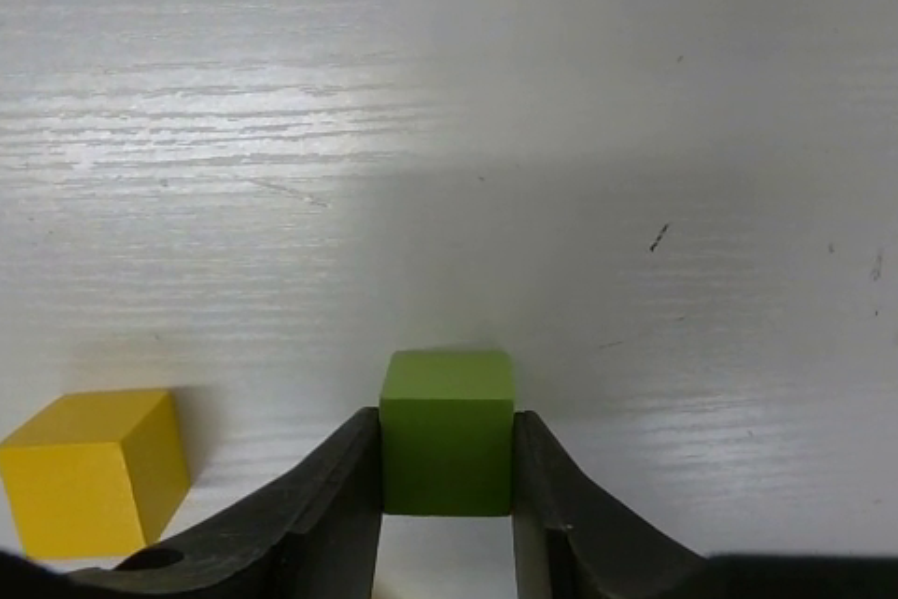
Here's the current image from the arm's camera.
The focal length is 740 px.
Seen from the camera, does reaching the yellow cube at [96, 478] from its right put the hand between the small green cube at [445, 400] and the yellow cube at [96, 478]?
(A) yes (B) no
A
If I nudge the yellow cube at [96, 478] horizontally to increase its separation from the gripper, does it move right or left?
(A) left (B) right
A
